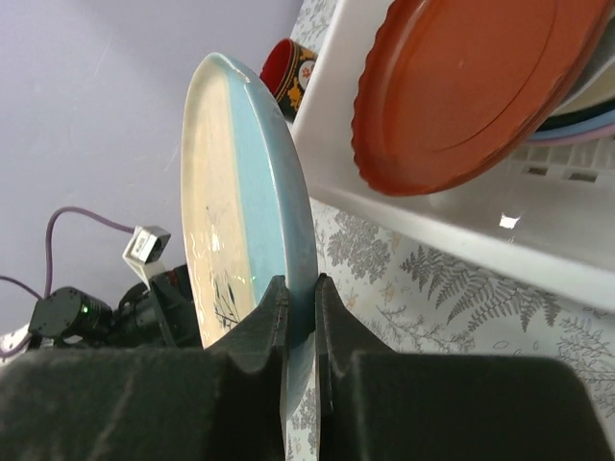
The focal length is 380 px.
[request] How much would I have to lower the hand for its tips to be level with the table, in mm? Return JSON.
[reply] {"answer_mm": 215}
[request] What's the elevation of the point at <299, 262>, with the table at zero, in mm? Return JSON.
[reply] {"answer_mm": 230}
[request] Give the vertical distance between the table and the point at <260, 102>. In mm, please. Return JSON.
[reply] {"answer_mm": 249}
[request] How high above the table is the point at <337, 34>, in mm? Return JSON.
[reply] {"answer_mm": 165}
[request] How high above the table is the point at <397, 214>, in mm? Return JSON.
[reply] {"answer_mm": 169}
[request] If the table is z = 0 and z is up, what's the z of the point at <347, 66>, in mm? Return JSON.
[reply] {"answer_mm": 149}
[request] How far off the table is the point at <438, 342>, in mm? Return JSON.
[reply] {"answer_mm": 0}
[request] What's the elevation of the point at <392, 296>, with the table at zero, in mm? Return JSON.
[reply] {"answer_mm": 0}
